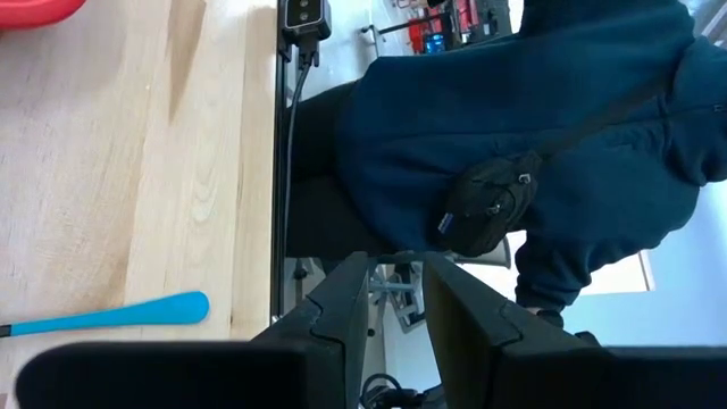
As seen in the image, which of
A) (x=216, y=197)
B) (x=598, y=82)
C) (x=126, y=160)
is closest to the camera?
(x=126, y=160)

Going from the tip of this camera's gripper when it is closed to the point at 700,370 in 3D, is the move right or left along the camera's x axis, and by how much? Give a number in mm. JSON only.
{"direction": "right", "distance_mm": 22}

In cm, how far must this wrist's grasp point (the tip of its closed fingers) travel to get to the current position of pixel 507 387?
5.5

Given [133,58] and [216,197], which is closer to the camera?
[133,58]

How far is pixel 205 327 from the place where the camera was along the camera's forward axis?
10.06 inches

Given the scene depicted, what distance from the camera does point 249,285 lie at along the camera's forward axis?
30.7cm

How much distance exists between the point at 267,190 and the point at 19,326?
213mm

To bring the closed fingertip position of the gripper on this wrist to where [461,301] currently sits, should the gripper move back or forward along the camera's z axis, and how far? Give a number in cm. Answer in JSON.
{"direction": "back", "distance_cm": 3.6}

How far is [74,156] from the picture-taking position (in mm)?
187

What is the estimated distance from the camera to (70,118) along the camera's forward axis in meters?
0.188

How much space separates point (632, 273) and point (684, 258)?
35.5 centimetres

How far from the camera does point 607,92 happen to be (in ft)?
1.247

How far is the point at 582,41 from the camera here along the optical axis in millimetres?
378

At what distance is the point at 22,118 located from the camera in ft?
0.550

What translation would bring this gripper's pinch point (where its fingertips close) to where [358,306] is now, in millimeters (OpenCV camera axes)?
(-12, 2, -31)

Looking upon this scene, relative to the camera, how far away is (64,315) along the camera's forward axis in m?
0.174

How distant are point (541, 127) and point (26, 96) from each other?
423 millimetres

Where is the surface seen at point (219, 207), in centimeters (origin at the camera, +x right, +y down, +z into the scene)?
(-11.3, 0.0, 28.6)

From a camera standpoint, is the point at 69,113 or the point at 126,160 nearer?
the point at 69,113

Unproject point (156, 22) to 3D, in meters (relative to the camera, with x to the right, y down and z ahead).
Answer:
(-0.143, -0.126, 0.248)

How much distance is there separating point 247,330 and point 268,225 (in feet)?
0.314

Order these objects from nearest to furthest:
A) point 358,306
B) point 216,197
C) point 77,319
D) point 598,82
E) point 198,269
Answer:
point 358,306 → point 77,319 → point 198,269 → point 216,197 → point 598,82

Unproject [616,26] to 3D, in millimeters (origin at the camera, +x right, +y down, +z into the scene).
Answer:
(256, -185, 371)

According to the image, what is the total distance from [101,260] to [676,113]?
509 mm

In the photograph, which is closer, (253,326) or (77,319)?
(77,319)

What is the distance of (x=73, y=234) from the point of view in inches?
7.17

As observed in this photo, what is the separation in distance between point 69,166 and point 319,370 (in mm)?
203
